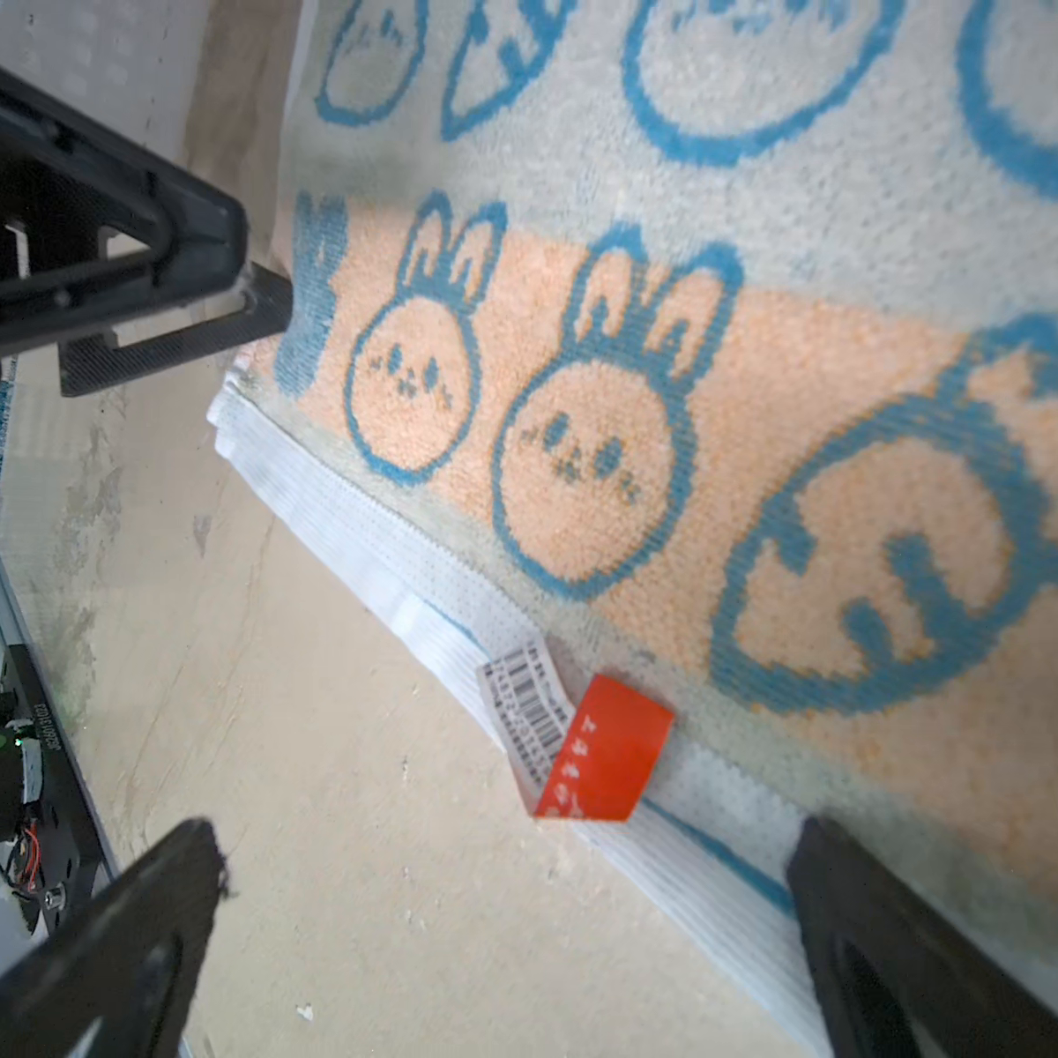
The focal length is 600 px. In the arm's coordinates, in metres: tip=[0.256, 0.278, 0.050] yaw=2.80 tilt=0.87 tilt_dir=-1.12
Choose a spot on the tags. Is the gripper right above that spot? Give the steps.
Tags: pixel (587, 742)
Where the gripper would land: (566, 824)
Offset right in the image: about 0.004 m
Offset up in the image: about 0.014 m
Image right, in the arm's axes = (cos(yaw), sin(yaw)) = (cos(2.80), sin(2.80)) = (-0.942, 0.335)
Image up, in the arm's axes = (-sin(yaw), cos(yaw)) = (-0.335, -0.942)
Move = offset right * image right + offset up * image up = 0.004 * (-0.942, 0.335) + 0.014 * (-0.335, -0.942) = (-0.008, -0.012) m
Target = tip + move = (0.256, 0.278) + (-0.008, -0.012) = (0.248, 0.266) m
Length of the move = sqrt((-0.008)^2 + (-0.012)^2) = 0.014 m
Lined up (within 0.02 m)? 0.014 < 0.02, so yes
